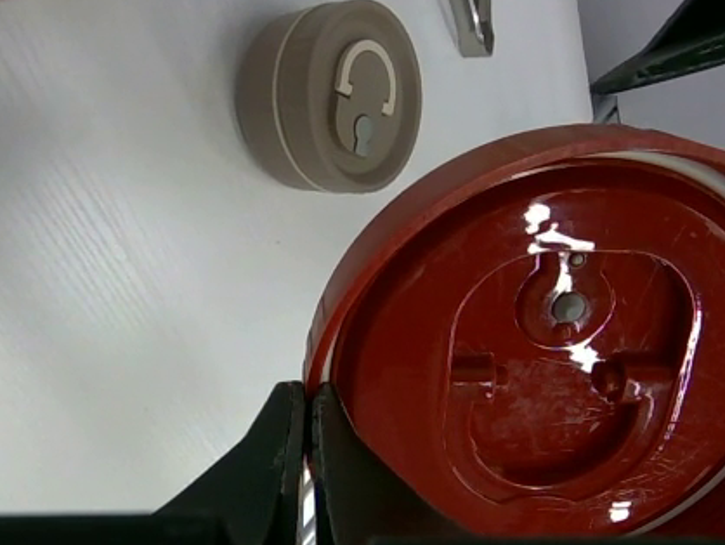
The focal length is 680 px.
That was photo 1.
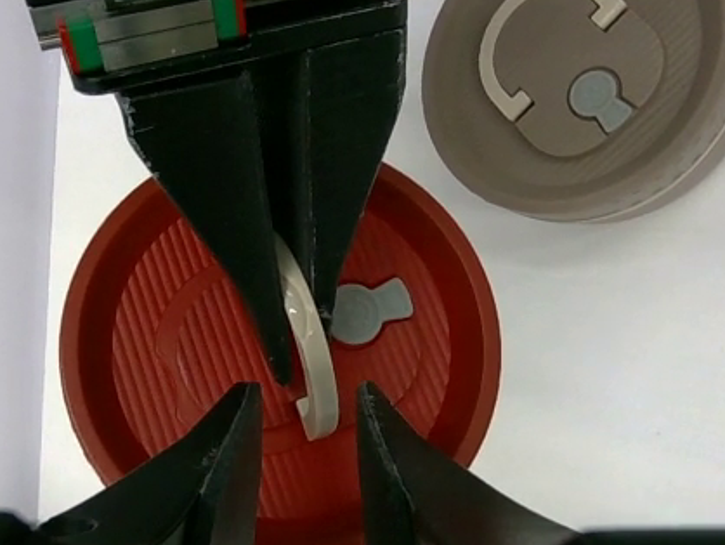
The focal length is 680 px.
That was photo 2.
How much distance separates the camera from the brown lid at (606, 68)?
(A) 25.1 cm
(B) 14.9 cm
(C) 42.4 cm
(A) 25.1 cm
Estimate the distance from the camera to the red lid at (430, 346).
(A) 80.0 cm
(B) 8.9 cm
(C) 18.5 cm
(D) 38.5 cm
(C) 18.5 cm
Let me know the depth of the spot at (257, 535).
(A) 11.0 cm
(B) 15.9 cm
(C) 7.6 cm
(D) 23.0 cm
(B) 15.9 cm
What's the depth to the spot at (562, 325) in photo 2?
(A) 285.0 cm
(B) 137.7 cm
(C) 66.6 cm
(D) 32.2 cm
(D) 32.2 cm
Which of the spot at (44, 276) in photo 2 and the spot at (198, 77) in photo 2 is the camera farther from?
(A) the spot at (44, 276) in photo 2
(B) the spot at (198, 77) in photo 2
(A) the spot at (44, 276) in photo 2
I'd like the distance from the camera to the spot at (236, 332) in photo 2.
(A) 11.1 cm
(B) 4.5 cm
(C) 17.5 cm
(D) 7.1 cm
(C) 17.5 cm
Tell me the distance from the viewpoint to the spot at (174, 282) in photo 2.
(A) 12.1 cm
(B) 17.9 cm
(B) 17.9 cm
